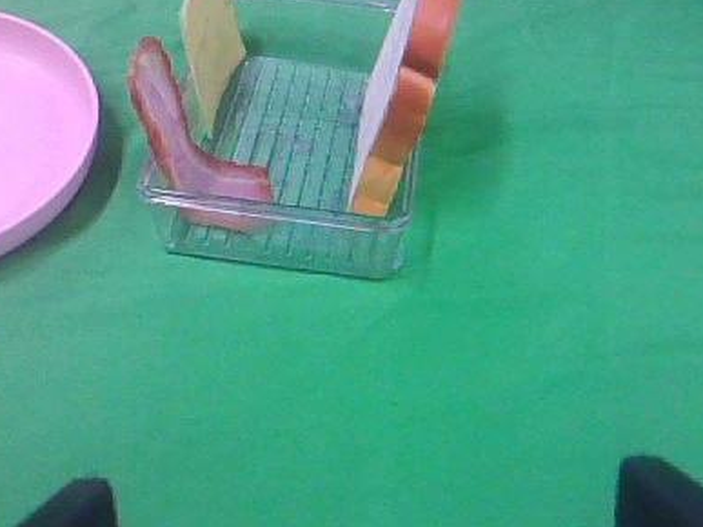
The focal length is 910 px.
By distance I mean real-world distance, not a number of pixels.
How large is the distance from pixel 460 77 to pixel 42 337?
30.4 centimetres

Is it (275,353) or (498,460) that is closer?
(498,460)

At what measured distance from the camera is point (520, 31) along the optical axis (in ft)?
2.026

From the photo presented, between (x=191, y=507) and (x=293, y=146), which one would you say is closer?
(x=191, y=507)

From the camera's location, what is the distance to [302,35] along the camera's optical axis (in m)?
0.601

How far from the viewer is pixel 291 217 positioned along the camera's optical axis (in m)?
0.439

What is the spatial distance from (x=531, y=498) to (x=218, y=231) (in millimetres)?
200

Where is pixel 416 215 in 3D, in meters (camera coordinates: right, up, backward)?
(0.036, 0.026, -0.498)

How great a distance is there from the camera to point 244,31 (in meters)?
0.599

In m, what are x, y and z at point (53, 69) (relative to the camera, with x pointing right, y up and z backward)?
(-0.173, 0.112, -0.535)

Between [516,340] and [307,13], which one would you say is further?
[307,13]

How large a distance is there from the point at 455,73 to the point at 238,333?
9.62 inches

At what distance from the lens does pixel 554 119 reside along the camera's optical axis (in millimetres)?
559

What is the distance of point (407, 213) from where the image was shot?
1.447ft

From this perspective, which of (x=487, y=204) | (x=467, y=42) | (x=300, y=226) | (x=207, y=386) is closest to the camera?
(x=207, y=386)

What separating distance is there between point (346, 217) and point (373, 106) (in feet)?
0.237

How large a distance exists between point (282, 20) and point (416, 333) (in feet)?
0.880

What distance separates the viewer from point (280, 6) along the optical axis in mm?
619

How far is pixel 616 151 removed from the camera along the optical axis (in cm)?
54.2

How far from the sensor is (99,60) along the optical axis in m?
0.571

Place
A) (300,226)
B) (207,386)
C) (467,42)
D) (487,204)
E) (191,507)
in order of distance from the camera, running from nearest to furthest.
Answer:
(191,507) → (207,386) → (300,226) → (487,204) → (467,42)

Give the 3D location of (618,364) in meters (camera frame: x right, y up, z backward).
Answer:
(0.129, -0.049, -0.437)

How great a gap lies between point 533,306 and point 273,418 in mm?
146
